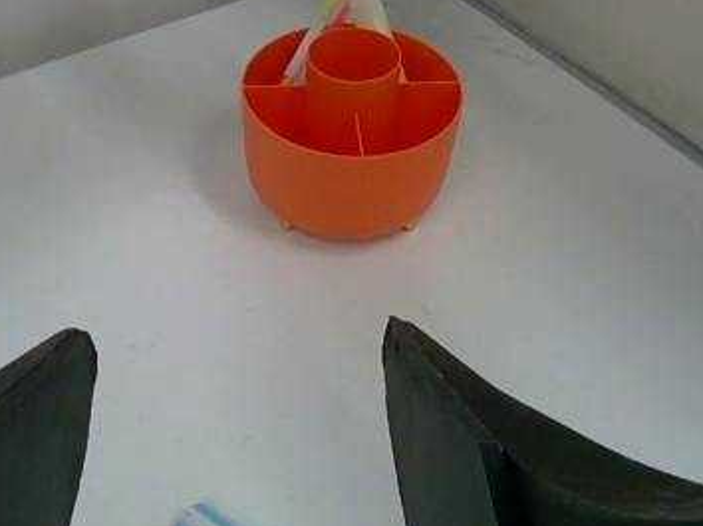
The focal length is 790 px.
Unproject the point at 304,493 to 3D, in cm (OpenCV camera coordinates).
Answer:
(-2.7, 12.7, 43.6)

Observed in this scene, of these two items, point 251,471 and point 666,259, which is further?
point 666,259

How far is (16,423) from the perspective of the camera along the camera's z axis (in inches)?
3.90

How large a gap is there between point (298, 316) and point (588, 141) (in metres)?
0.294

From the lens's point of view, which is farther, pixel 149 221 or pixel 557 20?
pixel 557 20

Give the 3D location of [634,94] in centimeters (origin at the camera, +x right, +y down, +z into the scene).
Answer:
(24.5, -14.8, 71.0)

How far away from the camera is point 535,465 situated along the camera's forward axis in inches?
3.26

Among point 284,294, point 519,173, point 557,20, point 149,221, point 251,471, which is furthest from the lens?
point 557,20

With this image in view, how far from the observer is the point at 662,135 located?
2.218 ft

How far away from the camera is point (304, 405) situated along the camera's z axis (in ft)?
1.547

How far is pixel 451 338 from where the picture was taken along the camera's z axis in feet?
1.685

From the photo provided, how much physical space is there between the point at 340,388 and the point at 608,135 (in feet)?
1.085

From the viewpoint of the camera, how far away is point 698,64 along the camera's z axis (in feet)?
2.129

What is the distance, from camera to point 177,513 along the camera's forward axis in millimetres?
422

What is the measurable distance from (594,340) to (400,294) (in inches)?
4.97

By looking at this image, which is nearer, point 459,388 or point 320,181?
point 459,388

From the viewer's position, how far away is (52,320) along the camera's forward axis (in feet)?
1.629

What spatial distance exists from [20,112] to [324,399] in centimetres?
36.9

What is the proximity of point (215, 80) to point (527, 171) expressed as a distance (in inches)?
10.76

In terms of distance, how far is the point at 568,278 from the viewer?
1.814 feet

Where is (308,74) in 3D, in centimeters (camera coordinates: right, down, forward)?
(-2.8, -12.0, 49.5)

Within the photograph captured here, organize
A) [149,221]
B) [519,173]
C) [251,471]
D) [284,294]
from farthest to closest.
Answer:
1. [519,173]
2. [149,221]
3. [284,294]
4. [251,471]

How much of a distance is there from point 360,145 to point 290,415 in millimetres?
175
